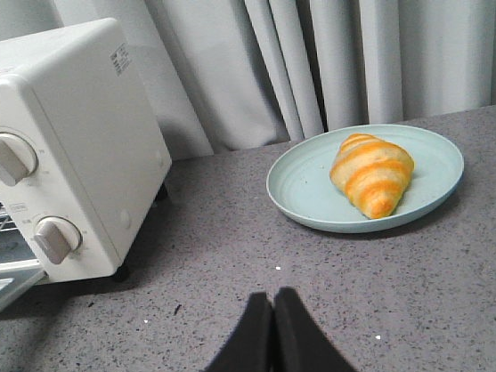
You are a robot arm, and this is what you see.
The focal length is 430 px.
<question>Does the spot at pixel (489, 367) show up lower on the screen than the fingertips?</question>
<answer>Yes.</answer>
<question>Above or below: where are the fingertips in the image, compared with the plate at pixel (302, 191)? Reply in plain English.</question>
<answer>The fingertips appear below the plate at pixel (302, 191) in the image.</answer>
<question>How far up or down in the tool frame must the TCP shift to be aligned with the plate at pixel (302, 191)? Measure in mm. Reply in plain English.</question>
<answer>The TCP, moving up or down in the gripper's frame to center on the plate at pixel (302, 191), needs to go 85 millimeters down.</answer>
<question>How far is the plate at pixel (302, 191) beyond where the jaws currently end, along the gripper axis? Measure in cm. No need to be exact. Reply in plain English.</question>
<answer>The forward offset of the plate at pixel (302, 191) from the gripper's fingertips along the tool axis is 35 centimeters.</answer>
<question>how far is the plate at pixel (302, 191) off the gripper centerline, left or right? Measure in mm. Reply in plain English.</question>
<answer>For the fingers to line up with the plate at pixel (302, 191), the hand should shift 35 millimeters right.</answer>
